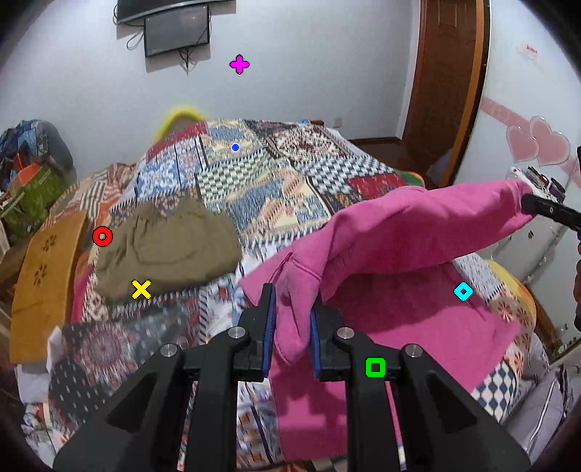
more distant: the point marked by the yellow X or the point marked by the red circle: the point marked by the red circle
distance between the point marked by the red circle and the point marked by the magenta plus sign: 1.32 metres
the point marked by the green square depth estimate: 0.06 metres
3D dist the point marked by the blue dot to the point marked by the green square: 0.64 metres
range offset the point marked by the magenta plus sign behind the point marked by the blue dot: 0.52 metres
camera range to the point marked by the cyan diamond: 0.23 metres
